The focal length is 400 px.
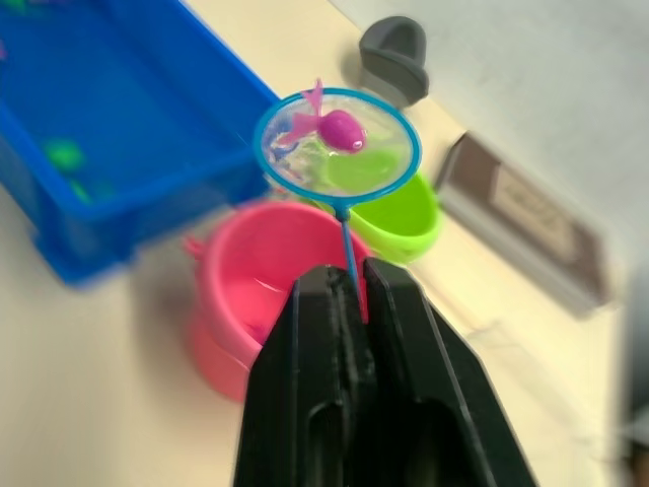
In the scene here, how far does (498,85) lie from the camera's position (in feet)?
2.313

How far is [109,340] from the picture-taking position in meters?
0.241

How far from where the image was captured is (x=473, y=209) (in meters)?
0.501

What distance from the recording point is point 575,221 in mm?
611

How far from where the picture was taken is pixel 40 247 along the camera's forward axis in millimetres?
252

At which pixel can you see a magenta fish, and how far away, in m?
(340, 128), 0.187 m

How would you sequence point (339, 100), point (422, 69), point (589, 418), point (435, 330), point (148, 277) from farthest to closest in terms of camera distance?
point (422, 69) > point (589, 418) > point (148, 277) > point (339, 100) > point (435, 330)

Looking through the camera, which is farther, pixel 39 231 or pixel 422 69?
pixel 422 69

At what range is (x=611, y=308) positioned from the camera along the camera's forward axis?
53.3 centimetres

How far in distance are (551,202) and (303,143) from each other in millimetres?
555

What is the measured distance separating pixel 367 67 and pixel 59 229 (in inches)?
19.59

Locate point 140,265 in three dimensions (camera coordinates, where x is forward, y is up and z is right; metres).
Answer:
(0.274, -0.018, -0.126)

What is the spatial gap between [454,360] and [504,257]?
47.6 centimetres

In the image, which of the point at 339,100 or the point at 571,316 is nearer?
the point at 339,100

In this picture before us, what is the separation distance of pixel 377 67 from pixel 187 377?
0.525 m

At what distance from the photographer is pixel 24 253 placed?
246mm

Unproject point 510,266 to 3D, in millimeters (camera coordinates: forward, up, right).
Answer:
(487, -34, 231)

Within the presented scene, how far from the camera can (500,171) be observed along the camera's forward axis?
0.584 m
